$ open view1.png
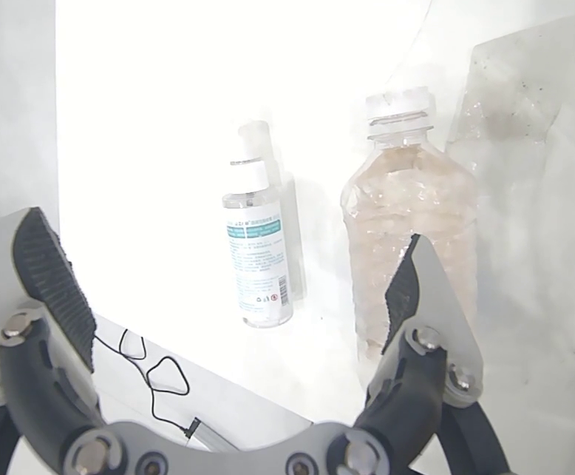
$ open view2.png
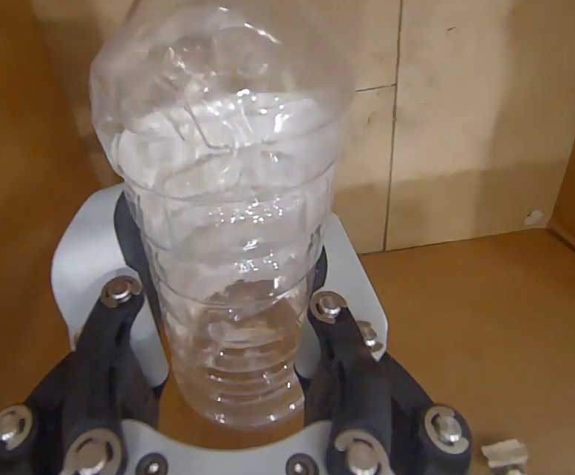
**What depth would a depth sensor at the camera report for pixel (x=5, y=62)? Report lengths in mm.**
From where the picture was taken, pixel (x=5, y=62) is about 119 millimeters away.

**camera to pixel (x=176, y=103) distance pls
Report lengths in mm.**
The distance between the lens and pixel (x=176, y=103) is 67 millimeters.

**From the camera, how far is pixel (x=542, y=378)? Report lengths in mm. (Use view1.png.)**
The distance from the camera to pixel (x=542, y=378) is 243 millimeters.

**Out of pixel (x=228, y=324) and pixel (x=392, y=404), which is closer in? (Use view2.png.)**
In the depth comparison of pixel (x=228, y=324) and pixel (x=392, y=404), the closer one is pixel (x=392, y=404).

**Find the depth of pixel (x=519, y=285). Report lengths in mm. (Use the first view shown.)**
Seen from the camera, pixel (x=519, y=285) lies at a depth of 228 millimeters.

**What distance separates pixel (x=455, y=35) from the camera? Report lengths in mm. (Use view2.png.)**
The photo places pixel (x=455, y=35) at a depth of 186 millimeters.

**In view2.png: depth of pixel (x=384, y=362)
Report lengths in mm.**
Looking through the camera, pixel (x=384, y=362) is about 90 millimeters away.

